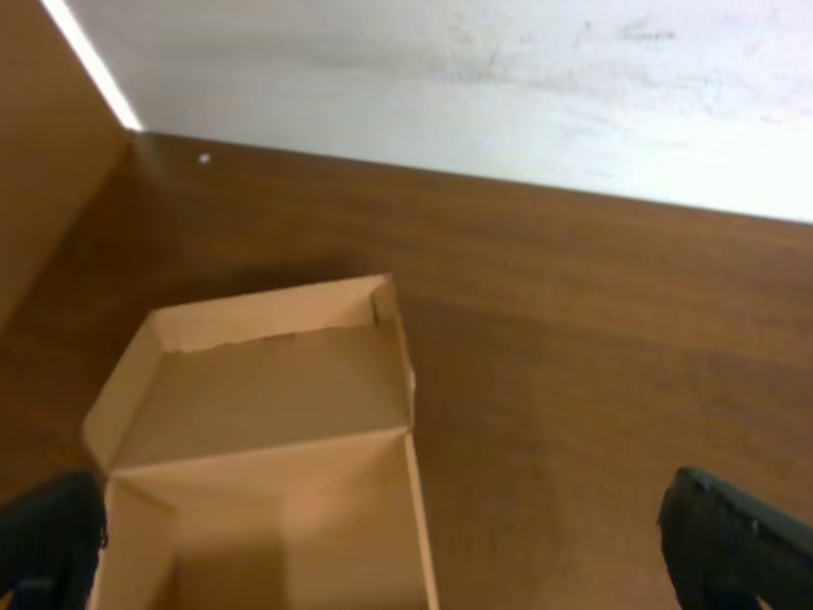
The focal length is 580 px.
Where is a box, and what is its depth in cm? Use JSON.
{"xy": [251, 418], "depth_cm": 39.3}
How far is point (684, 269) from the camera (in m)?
0.51
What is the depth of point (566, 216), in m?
0.55
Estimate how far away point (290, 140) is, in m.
0.62
